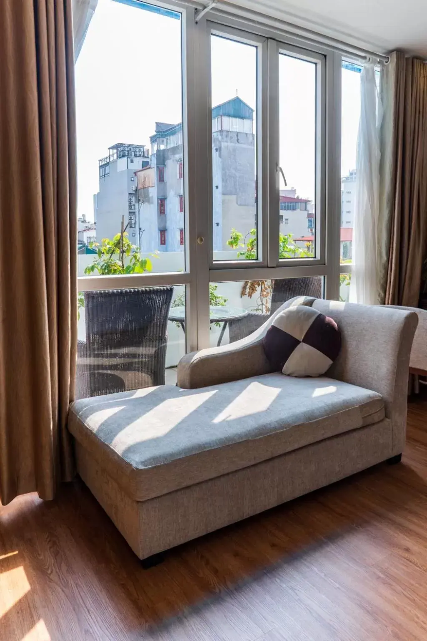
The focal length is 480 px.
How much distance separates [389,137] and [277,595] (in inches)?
123

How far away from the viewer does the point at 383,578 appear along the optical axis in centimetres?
160

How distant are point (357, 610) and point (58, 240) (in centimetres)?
178

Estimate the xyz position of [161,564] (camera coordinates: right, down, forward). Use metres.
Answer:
(-0.19, 0.87, 1.69)

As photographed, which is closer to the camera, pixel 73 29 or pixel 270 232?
pixel 73 29

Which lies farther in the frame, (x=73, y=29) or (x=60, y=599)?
(x=73, y=29)

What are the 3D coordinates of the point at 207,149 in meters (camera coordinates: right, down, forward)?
(-0.04, -1.00, 2.78)

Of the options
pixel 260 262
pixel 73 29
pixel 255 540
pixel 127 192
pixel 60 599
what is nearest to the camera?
pixel 60 599

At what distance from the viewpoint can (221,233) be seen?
2.93 m

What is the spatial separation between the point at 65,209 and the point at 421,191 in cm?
275

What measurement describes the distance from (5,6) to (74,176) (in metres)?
0.68

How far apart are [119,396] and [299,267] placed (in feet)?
5.46

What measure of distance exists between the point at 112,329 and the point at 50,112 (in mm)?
1076

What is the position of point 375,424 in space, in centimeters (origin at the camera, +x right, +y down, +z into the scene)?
(77, 49, 227)

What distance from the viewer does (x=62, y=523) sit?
1953 mm

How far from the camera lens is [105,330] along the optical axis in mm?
2521

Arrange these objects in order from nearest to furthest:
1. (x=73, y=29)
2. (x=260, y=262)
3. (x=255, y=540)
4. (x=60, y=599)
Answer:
1. (x=60, y=599)
2. (x=255, y=540)
3. (x=73, y=29)
4. (x=260, y=262)

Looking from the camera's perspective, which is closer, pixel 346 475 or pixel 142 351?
pixel 346 475

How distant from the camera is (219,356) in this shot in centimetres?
249

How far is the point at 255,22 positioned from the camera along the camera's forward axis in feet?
9.28

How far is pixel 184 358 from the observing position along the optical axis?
2492mm

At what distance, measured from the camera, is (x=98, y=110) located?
2.46m

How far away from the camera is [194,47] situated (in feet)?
8.73
